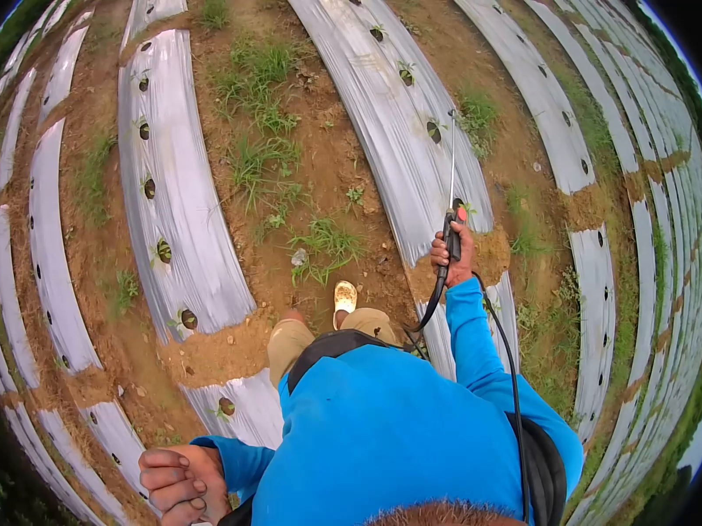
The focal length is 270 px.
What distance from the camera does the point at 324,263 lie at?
4.318 feet

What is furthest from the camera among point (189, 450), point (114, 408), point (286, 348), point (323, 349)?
point (114, 408)

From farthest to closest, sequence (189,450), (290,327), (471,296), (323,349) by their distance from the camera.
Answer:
(290,327), (323,349), (471,296), (189,450)

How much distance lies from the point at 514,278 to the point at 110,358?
270.3 centimetres

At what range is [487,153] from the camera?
1371mm

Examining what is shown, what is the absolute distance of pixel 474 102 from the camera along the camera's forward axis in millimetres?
1286

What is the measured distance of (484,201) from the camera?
1279 mm

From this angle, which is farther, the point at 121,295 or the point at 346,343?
the point at 121,295

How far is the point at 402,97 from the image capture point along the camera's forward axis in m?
1.140

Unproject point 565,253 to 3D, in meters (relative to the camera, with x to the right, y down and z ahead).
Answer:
(1.576, -0.091, 1.508)

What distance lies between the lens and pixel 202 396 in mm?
1111

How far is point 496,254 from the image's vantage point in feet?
4.136

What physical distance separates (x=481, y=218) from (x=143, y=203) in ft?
5.670

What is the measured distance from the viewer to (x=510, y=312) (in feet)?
4.401

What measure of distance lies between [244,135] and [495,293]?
149.9 centimetres

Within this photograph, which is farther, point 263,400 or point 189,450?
point 263,400

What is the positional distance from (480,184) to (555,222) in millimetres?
796

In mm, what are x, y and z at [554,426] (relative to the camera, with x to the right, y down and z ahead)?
(218, 165, 180)

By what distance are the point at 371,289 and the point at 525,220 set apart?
112.2 centimetres

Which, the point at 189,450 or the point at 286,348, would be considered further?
the point at 286,348

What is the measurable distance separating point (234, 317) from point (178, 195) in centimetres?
65.4

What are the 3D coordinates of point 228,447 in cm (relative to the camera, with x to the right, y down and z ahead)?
(-15.1, 23.2, 25.3)

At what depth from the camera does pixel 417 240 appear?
1232 millimetres
